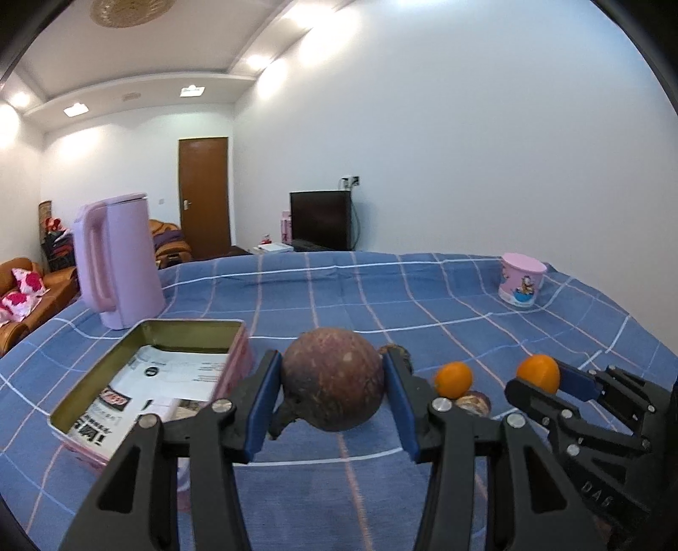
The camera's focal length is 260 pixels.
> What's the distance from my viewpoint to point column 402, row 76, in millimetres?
Approximately 1137 millimetres
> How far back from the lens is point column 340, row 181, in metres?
Approximately 1.814 metres
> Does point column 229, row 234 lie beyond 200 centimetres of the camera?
Yes
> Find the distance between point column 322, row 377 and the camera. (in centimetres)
Approximately 9.5 centimetres
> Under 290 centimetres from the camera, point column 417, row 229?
Yes
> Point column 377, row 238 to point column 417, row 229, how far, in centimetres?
Approximately 33.8 centimetres
